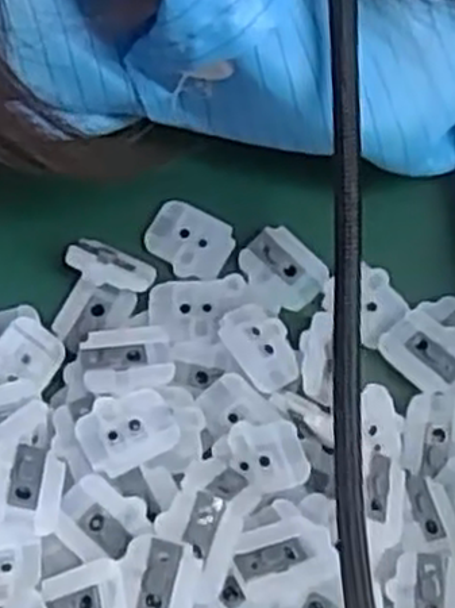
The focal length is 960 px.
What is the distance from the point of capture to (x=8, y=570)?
19.6 centimetres

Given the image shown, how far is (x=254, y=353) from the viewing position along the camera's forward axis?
228 millimetres

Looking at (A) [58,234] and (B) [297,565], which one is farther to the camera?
(A) [58,234]

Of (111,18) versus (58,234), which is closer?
(111,18)

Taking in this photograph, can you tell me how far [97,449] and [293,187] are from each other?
8.8cm

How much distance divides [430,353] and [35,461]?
99 mm

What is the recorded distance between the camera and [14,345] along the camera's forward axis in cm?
23.0

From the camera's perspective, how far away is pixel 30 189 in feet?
0.840

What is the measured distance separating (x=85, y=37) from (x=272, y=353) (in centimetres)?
8.4

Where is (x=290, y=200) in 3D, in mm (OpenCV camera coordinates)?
(17, -27, 254)

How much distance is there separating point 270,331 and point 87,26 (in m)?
0.082

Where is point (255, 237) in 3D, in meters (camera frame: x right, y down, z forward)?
(0.007, -0.017, 0.250)

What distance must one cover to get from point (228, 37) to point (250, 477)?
0.323 feet

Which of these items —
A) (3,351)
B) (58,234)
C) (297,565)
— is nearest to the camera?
(297,565)

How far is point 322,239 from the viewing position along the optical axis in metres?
0.251

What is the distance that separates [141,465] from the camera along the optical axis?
214mm

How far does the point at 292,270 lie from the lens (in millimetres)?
248

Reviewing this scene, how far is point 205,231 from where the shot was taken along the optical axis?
0.249m

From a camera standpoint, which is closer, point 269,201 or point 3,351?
point 3,351

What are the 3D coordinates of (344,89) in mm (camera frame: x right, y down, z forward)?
(24, -43, 196)

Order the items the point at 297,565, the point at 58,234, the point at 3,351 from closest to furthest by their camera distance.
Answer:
the point at 297,565 → the point at 3,351 → the point at 58,234

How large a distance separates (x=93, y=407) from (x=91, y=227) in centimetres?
5.6

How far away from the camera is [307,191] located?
0.254 metres
